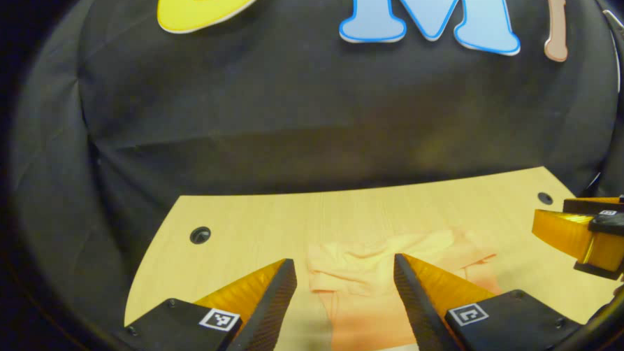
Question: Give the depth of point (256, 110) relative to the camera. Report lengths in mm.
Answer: 512

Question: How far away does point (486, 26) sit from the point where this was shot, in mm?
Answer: 269

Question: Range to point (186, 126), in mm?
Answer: 545

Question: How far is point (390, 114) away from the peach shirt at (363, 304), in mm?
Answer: 470

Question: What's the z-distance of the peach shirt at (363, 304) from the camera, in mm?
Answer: 328

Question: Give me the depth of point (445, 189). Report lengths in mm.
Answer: 532

